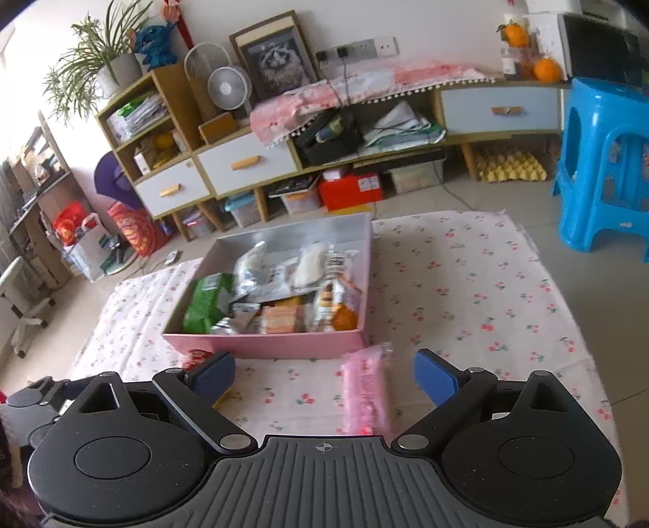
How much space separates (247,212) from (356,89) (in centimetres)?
67.3

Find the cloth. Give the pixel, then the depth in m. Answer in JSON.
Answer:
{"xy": [466, 284], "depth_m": 0.316}

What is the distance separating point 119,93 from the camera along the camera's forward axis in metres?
0.85

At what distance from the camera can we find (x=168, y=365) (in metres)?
0.36

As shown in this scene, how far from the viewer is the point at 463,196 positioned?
3.165ft

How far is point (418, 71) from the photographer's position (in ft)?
2.61

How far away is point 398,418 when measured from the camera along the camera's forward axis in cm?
23.4

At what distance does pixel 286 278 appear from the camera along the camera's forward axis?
0.37 meters

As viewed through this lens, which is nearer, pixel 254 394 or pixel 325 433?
pixel 325 433

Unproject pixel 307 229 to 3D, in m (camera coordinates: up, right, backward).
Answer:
(0.074, -0.025, -0.428)

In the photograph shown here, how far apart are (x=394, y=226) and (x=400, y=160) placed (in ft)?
2.20

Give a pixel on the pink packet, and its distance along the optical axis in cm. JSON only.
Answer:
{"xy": [365, 390], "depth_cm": 23.9}

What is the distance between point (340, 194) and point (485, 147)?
66.3 centimetres

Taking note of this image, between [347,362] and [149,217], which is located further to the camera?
[149,217]

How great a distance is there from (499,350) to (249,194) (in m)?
1.15

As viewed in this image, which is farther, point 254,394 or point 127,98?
point 127,98

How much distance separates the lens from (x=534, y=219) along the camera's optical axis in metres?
0.79

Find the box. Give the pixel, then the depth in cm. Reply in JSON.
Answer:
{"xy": [267, 345], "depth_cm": 30.1}

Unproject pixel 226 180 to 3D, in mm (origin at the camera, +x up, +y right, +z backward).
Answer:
(392, -386, -1096)

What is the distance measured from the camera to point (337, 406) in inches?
10.26
